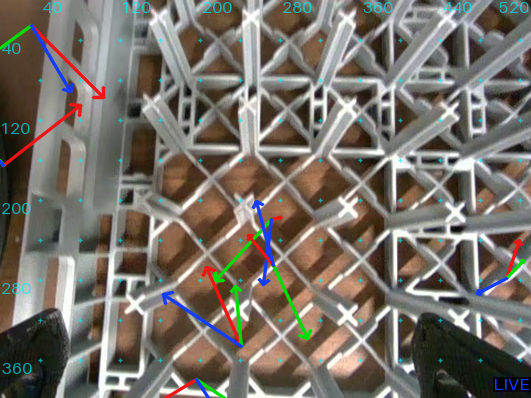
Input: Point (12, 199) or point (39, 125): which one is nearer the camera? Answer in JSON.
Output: {"answer": "point (39, 125)"}
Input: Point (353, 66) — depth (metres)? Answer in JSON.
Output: {"answer_m": 0.290}
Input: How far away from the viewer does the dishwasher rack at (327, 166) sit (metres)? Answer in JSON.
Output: {"answer_m": 0.284}
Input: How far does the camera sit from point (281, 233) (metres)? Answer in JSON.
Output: {"answer_m": 0.277}
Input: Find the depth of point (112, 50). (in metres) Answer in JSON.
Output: {"answer_m": 0.244}
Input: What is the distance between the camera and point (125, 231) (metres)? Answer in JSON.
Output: {"answer_m": 0.269}
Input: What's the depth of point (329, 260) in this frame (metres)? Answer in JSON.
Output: {"answer_m": 0.275}
